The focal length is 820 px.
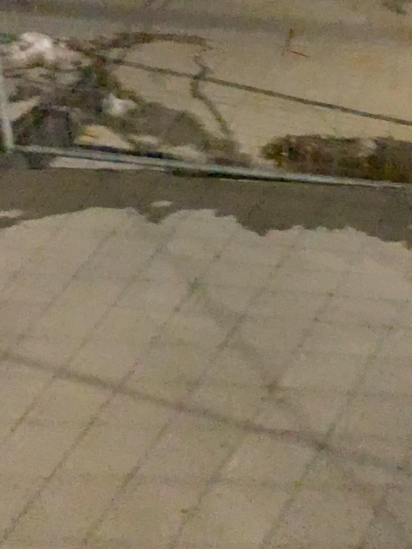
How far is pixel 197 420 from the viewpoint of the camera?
214 cm

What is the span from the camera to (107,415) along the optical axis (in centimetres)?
218

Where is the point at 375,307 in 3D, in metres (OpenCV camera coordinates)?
(0.52, 0.10, 2.51)

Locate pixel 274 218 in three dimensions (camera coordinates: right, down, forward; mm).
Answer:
(255, -209, 3054)

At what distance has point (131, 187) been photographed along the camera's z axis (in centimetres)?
341

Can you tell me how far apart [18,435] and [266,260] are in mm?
1026

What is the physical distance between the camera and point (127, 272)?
2.80 metres

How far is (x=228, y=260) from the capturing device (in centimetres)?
280

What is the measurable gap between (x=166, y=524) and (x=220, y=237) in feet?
4.24

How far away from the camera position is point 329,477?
193 centimetres

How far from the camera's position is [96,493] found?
1.95 meters

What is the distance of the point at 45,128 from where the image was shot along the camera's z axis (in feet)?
13.3

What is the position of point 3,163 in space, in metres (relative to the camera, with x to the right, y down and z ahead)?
(-0.92, -0.50, 3.75)

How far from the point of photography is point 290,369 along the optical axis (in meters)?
2.28
